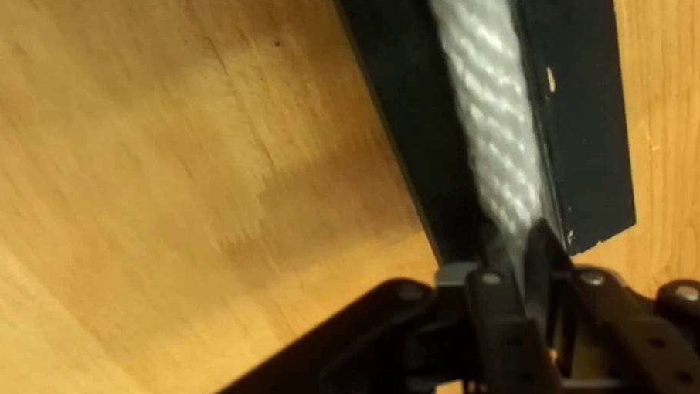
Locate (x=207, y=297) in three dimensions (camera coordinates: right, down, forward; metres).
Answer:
(-0.054, 0.038, 0.225)

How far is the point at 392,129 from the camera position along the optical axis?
0.462ft

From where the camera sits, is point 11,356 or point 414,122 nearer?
point 414,122

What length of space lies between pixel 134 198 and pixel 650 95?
208mm

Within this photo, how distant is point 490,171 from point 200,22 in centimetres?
9.8

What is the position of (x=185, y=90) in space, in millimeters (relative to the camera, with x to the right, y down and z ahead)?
(-51, -33, 185)

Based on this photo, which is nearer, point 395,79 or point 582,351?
point 582,351

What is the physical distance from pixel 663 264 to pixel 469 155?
0.668 feet

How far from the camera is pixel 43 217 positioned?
19.4 cm

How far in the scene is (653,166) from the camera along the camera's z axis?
25.2 centimetres

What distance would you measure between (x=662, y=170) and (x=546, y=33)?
158 millimetres

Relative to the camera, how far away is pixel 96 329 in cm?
22.0

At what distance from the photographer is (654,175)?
25.6 centimetres

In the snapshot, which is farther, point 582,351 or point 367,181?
point 367,181

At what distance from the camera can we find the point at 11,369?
22.0cm

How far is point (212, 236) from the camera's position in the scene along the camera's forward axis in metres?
0.212

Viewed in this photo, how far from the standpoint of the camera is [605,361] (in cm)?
9.9

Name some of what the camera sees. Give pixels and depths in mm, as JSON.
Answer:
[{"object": "groove", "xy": [553, 161], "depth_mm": 156}]
